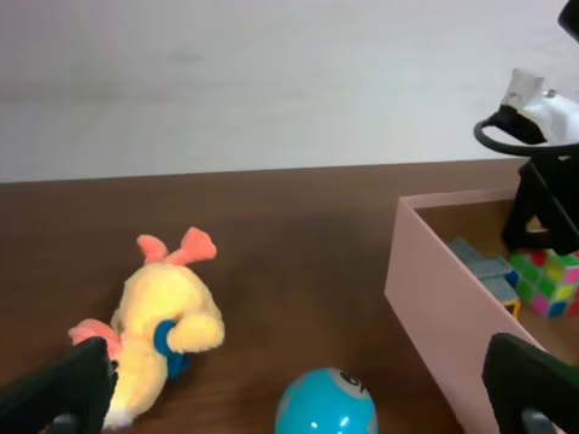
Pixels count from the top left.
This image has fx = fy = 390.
To shift a digital zoom from framing the ball to framing the plush, which horizontal direction must the view pan in the image, right or left?
A: left
B: right
A
Should I tell a person facing the camera to turn to their left from the colourful cube at (x=567, y=277) to find the plush?
A: no
B: yes
A
If the wrist turned the camera away from the colourful cube at (x=567, y=277), would it be turning right or left?
A: right
B: left
B
If you moved straight from the lens to each object at the same pace, which trip, to the colourful cube at (x=567, y=277) or the ball, would be quicker?
A: the colourful cube
B: the ball
B
Is it correct to say that the ball sits farther from the camera than the colourful cube at (x=567, y=277)?
A: no
B: yes
A
In a Cartesian frame with y pointing up over the image, would subtracting the y of the plush from the y of the ball give a positive or negative number?
A: negative
B: positive
A
